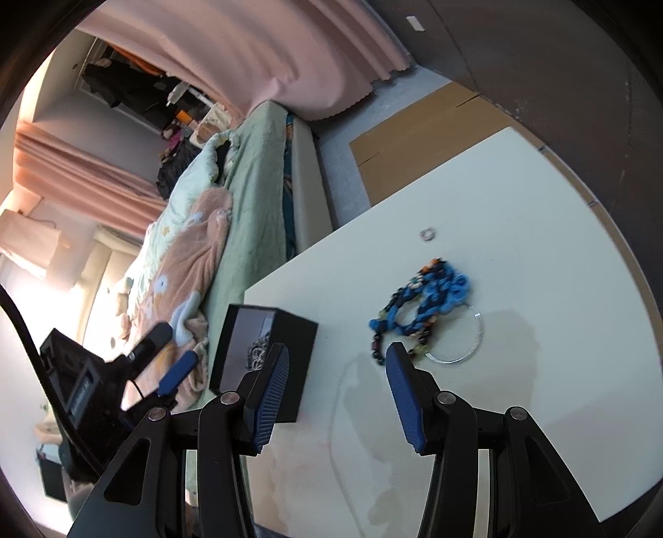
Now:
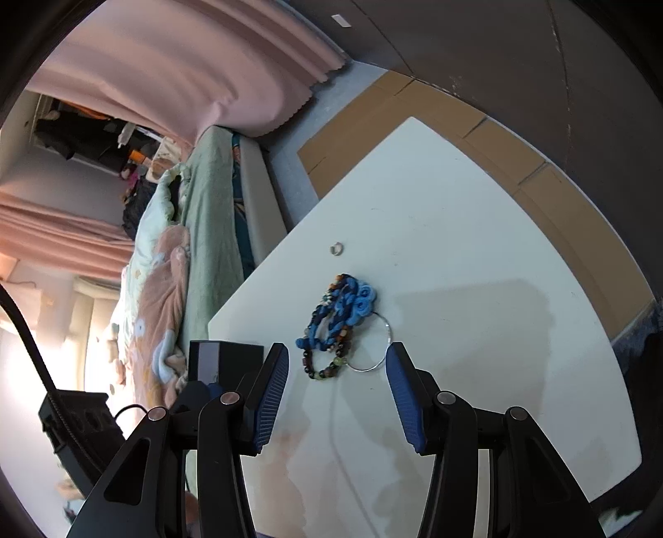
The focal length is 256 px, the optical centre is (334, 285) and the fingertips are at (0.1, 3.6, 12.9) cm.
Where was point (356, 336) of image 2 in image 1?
[442, 325]
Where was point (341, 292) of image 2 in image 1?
[434, 277]
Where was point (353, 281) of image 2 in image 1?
[449, 268]
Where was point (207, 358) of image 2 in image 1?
[247, 325]
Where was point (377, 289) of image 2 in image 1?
[472, 280]
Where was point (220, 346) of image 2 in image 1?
[276, 312]
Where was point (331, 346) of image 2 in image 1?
[417, 331]
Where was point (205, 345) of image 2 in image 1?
[247, 312]
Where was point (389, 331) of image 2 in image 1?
[480, 325]
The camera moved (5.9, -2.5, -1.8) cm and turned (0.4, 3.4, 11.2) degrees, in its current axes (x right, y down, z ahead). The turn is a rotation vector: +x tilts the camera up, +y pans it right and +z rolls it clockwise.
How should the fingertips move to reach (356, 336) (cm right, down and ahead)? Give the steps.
In image 1: (442, 325)
Lens distortion: too large to triangulate
Estimated depth ~ 20.9 cm
Right of the camera = (x - centre x) * depth / focal length = (356 - 334) * 20.9 / 256 = 1.8 cm
Down from the camera = (y - centre y) * depth / focal length = (336 - 285) * 20.9 / 256 = 4.2 cm
From the fingertips = (right, down, depth) - fingertips = (1.8, 4.2, 20.9) - (0.1, 3.6, 12.9) = (1.7, 0.6, 8.0) cm
Would the fingertips close on that exact spot? no
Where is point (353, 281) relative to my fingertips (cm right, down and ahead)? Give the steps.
In image 1: (449, 268)
Lens distortion: too large to triangulate
Estimated depth ~ 20.5 cm
Right of the camera = (x - centre x) * depth / focal length = (353 - 334) * 20.5 / 256 = 1.5 cm
Down from the camera = (y - centre y) * depth / focal length = (281 - 285) * 20.5 / 256 = -0.3 cm
From the fingertips = (right, down, depth) - fingertips = (1.5, -0.3, 20.5) - (0.1, 3.6, 12.9) = (1.4, -3.9, 7.6) cm
Would the fingertips close on that exact spot? no
